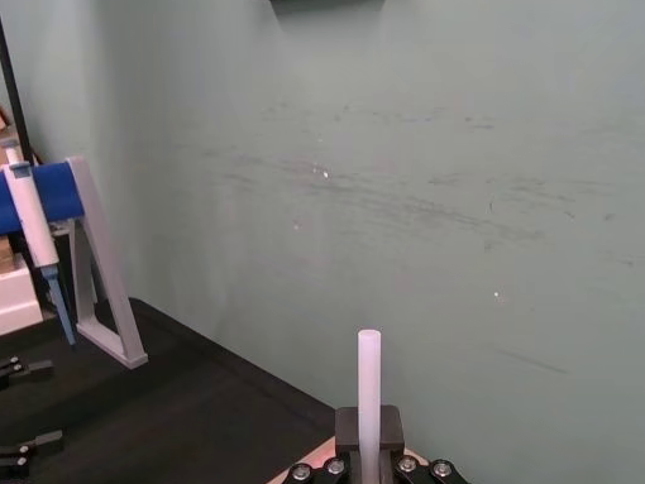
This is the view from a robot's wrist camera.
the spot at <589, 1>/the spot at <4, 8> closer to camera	The spot at <589, 1>
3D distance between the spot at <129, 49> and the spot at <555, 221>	1030 mm
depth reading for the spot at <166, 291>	1386 mm
